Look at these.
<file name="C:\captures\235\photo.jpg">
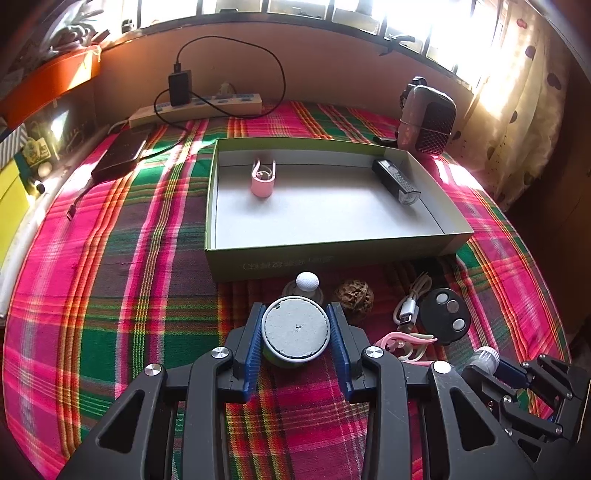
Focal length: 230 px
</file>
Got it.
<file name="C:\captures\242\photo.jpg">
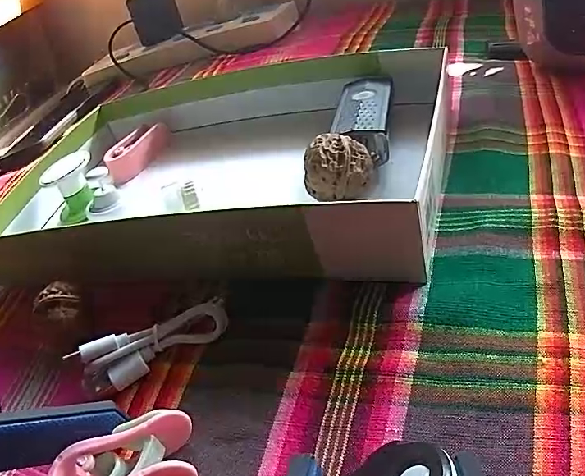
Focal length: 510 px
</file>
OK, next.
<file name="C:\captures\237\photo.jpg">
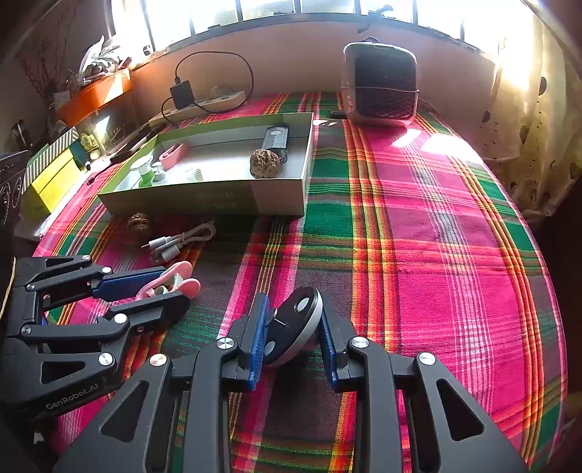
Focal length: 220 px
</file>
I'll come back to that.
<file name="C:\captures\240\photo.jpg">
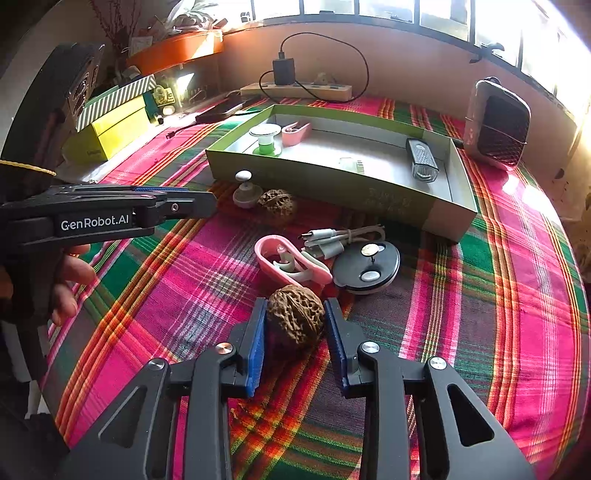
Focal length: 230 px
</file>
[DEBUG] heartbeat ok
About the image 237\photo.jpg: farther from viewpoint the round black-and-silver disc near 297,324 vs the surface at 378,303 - The surface at 378,303.
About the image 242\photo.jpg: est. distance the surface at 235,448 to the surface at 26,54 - 27.3 inches.
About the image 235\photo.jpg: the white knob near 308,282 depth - 4.9 inches.
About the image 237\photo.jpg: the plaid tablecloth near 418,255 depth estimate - 5.6 inches.
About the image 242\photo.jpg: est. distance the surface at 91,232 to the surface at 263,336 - 3.5 inches.
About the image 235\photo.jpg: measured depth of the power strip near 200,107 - 12.4 inches.
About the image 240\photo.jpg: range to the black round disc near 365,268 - 4.9 inches.
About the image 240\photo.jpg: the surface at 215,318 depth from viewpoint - 5.1 inches.
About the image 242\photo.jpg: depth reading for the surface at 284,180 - 9.8 inches.
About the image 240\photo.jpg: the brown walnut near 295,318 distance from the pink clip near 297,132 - 8.6 inches.
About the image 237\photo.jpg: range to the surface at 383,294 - 5.1 inches.
